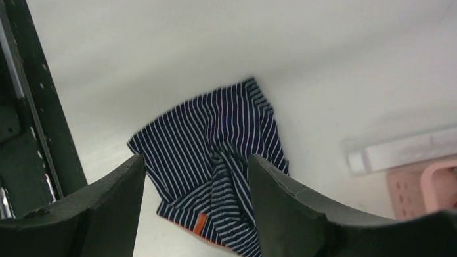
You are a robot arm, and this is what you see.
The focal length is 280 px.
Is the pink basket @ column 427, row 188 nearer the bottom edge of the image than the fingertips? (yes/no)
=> Yes.
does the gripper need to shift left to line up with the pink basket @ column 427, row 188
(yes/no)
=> No.
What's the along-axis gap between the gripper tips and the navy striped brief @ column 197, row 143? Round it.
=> 13 centimeters.
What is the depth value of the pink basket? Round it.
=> 26 centimeters.
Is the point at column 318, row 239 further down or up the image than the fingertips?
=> Down.
